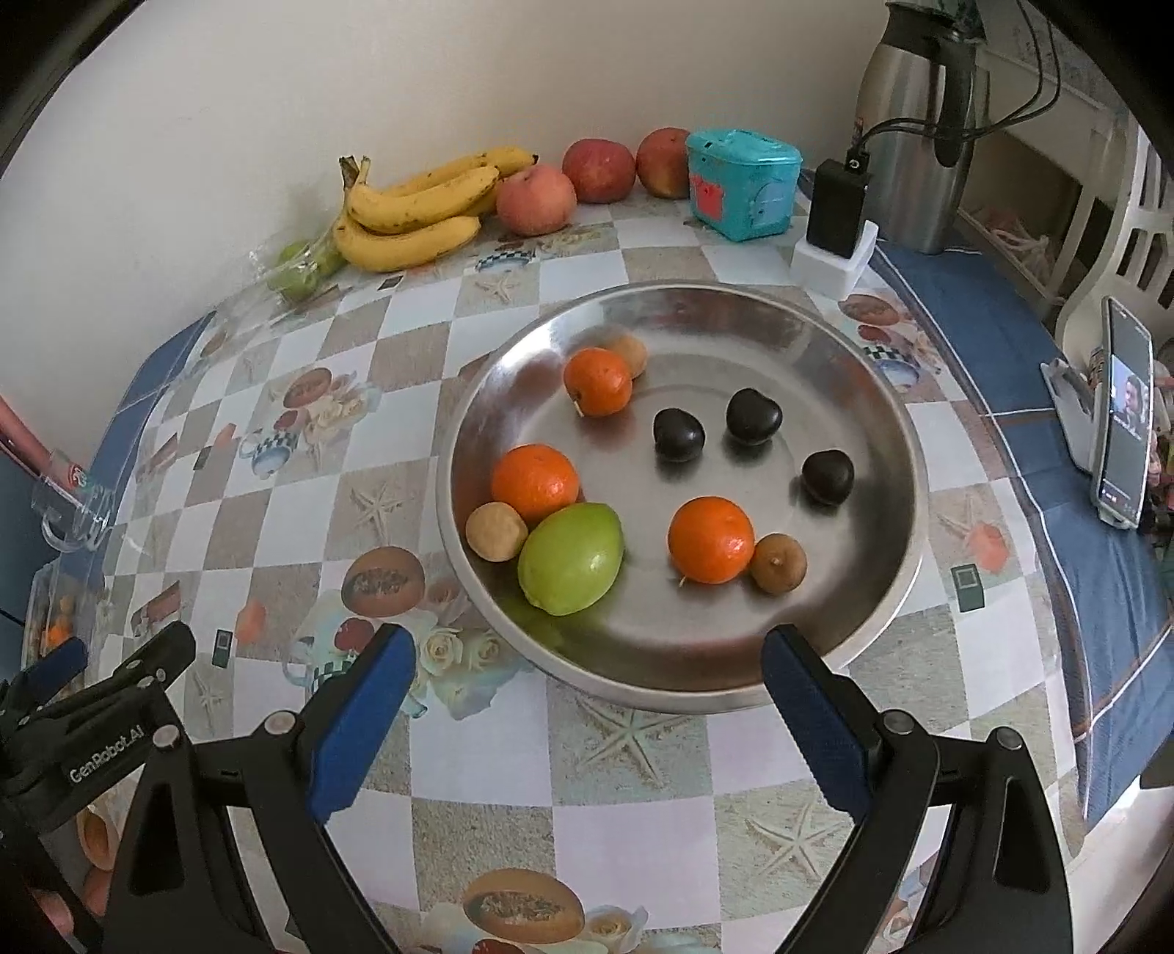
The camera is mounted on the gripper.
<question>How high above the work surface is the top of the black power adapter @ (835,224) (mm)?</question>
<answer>102 mm</answer>
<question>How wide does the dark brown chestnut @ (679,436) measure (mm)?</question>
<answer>25 mm</answer>
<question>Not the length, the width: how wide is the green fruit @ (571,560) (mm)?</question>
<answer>45 mm</answer>
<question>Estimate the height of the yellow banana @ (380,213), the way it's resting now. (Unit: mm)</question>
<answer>80 mm</answer>
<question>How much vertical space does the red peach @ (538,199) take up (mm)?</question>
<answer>57 mm</answer>
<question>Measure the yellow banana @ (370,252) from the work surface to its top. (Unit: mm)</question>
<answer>53 mm</answer>
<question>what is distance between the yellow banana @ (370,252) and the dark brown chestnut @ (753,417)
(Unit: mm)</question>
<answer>379 mm</answer>
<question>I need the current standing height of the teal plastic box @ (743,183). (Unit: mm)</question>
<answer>85 mm</answer>
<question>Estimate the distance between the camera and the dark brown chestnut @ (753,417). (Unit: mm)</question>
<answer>204 mm</answer>
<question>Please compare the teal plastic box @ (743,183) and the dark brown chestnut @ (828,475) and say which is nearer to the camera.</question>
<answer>the dark brown chestnut</answer>
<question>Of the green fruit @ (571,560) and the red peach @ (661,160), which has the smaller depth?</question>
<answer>the green fruit</answer>
